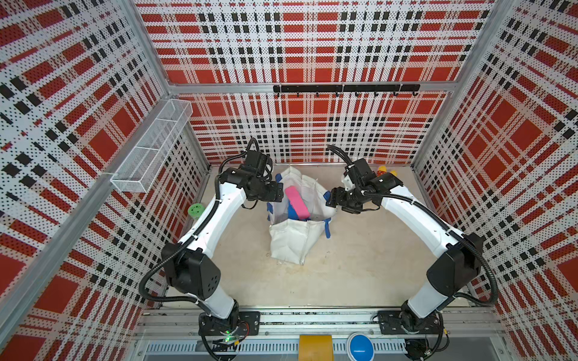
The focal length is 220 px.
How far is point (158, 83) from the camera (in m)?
0.877
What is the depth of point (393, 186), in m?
0.560
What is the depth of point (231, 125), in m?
1.080
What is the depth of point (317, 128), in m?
1.109
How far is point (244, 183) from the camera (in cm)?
54.8
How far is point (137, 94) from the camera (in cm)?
76.3
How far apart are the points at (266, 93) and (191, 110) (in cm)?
32.7
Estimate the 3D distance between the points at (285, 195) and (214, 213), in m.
0.522
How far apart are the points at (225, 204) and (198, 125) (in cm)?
73.2
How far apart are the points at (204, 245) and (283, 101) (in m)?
0.746
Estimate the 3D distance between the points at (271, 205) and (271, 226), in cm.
10.7
